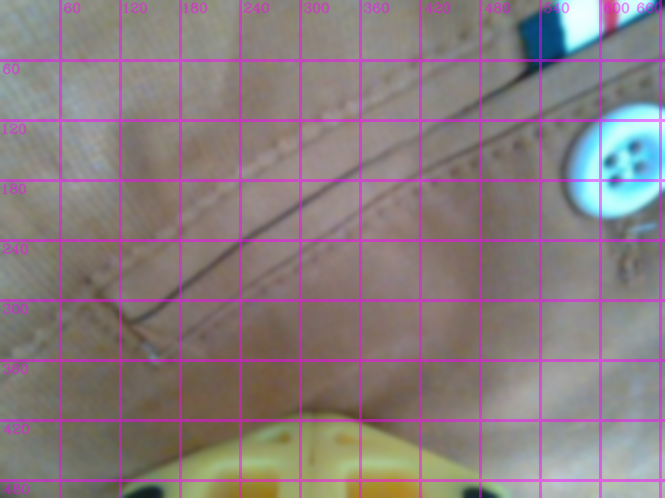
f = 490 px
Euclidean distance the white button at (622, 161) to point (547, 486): 6.8 cm
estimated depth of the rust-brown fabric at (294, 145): 6.1 cm
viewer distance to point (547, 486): 10.1 cm
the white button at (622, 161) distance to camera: 7.3 cm
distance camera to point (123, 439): 6.9 cm
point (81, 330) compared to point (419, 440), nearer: Point (81, 330)
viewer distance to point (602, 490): 10.5 cm
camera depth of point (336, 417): 8.5 cm
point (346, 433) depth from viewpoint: 8.1 cm
